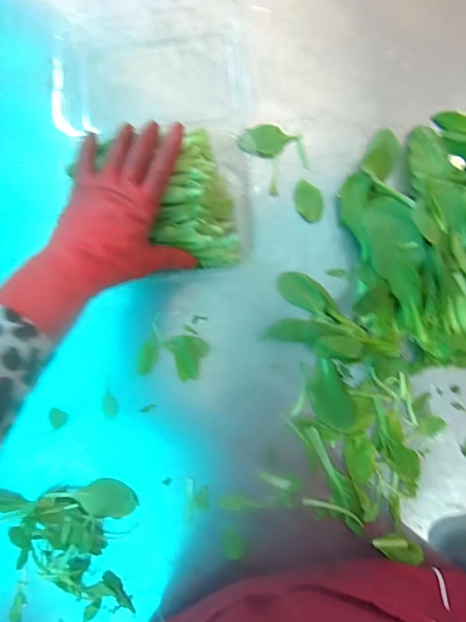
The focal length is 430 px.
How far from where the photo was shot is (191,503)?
0.490 m

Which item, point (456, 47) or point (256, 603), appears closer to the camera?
point (256, 603)

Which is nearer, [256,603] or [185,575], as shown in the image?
[256,603]

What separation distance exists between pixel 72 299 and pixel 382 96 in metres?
0.413

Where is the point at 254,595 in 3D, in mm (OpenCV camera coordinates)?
(17, 226, 337)

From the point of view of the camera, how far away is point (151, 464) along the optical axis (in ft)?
1.621

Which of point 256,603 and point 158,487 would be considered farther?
point 158,487

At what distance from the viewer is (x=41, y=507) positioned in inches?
19.24

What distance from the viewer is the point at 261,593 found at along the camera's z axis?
0.338 m

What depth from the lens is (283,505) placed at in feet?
1.567

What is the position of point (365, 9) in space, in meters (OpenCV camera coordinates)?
(0.153, -0.346, 0.489)

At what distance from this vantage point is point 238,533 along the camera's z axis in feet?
1.580

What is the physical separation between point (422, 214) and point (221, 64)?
28.2 cm

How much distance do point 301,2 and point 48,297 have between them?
0.450m

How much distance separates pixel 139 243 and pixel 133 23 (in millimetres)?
319

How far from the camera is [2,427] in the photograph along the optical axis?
10.48 inches

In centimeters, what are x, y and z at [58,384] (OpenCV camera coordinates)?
(-20.2, 8.5, 49.3)

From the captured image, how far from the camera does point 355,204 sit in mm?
468

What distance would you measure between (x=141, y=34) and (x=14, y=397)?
45.1 centimetres

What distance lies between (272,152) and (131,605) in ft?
1.814

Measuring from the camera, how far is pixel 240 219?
489mm
